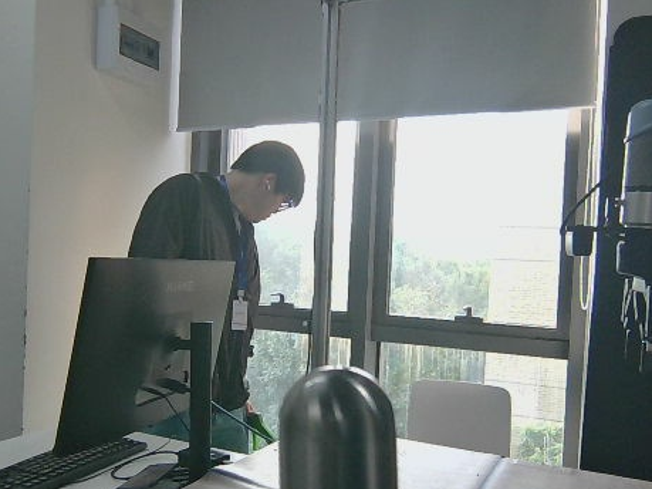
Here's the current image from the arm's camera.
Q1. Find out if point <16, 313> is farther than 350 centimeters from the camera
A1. No

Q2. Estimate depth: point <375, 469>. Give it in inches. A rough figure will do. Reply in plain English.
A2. The camera is separated from point <375, 469> by 5 inches.

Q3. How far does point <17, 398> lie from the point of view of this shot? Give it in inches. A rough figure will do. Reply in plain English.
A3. The camera is separated from point <17, 398> by 88 inches.

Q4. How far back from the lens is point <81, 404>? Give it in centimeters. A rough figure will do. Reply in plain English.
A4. The camera is separated from point <81, 404> by 102 centimeters.

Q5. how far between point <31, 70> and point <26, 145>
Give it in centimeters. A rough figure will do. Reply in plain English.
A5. distance from point <31, 70> to point <26, 145> is roughly 26 centimeters

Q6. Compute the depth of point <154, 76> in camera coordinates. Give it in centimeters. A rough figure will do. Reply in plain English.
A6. Point <154, 76> appears at a camera distance of 282 centimeters.

